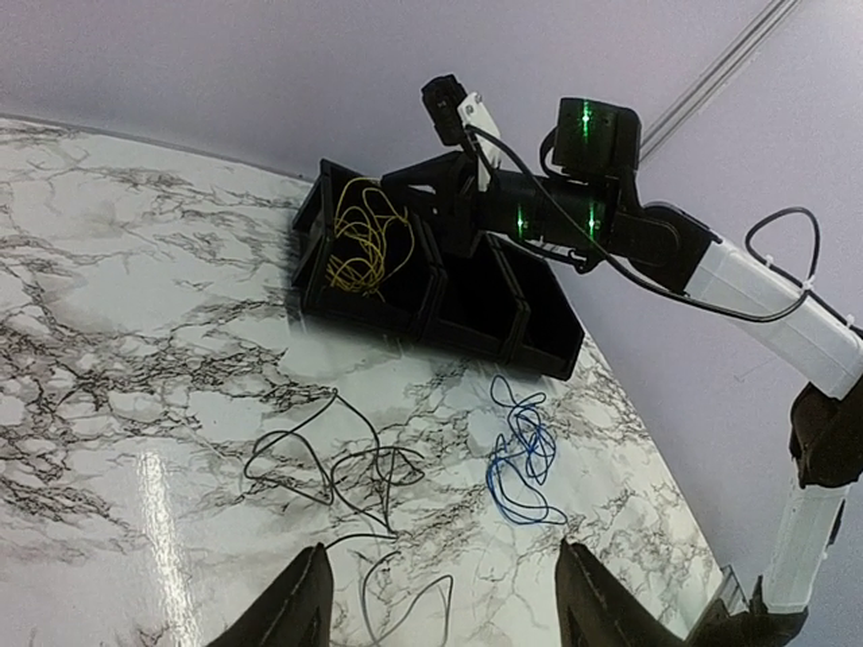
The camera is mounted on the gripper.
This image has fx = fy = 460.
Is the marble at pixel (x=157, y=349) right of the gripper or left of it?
Left.

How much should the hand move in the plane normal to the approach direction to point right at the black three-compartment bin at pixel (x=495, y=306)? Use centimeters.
Move the gripper 6.3 centimeters to the right and 10.6 centimeters down.

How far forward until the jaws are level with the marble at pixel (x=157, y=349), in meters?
Looks like 0.196 meters.

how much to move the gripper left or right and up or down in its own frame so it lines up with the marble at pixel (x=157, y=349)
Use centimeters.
The sideways and vertical offset from the gripper's axis to the marble at pixel (x=157, y=349) is 20.9 centimeters to the left and 4.5 centimeters down.

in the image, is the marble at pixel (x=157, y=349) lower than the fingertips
No.

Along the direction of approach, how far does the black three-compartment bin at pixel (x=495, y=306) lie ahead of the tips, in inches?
Still 17.0 inches.

